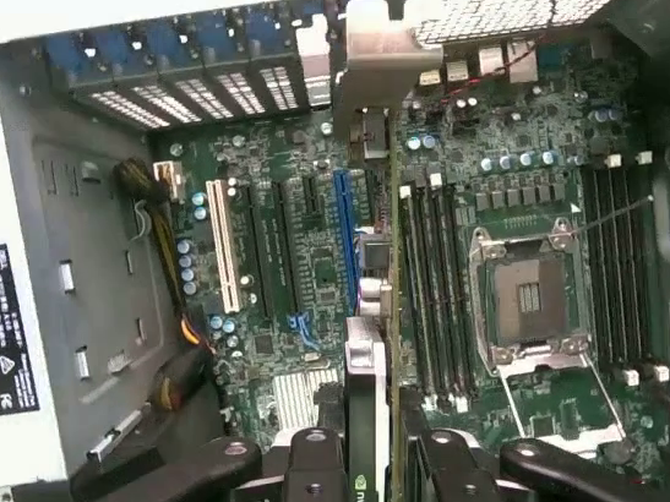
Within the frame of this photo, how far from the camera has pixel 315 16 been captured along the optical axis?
0.684 ft

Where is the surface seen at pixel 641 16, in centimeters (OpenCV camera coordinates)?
(16.0, -12.3, 24.8)

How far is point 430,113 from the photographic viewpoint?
1.046ft

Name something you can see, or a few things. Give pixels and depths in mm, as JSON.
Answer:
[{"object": "gpu", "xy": [368, 377], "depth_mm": 136}, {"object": "motherboard", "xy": [282, 261], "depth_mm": 327}, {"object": "open CPU socket", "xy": [527, 285], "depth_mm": 326}]

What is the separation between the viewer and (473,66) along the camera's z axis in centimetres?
30.5

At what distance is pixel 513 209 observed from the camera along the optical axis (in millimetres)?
324

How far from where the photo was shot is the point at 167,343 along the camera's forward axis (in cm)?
30.9

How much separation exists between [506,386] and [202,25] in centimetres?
28.1

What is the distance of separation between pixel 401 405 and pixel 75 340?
0.150 metres

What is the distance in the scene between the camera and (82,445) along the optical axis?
0.660 ft

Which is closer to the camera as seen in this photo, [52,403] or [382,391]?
[382,391]

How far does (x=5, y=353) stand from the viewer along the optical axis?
18.5cm

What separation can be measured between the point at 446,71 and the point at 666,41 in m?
0.118

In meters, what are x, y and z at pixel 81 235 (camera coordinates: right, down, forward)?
(-0.119, -0.007, 0.226)

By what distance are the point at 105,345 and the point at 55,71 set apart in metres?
0.127

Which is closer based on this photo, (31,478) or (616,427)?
(31,478)

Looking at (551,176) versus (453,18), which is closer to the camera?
(453,18)

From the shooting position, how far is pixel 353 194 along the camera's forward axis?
32.3cm
